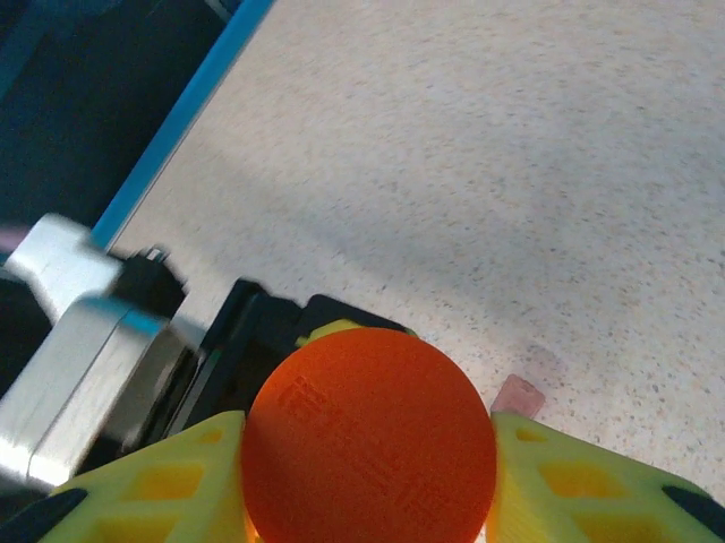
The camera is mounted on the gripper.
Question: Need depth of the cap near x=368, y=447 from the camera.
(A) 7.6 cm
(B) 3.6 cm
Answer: A

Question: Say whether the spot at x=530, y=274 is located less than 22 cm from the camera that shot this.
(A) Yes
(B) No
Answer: B

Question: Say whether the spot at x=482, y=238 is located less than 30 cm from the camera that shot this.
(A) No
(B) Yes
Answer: A

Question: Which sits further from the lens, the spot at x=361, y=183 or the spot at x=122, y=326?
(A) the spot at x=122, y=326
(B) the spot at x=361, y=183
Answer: B

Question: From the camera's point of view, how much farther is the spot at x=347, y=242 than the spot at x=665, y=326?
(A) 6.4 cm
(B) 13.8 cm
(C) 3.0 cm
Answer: B

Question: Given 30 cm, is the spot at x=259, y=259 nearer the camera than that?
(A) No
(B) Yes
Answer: A

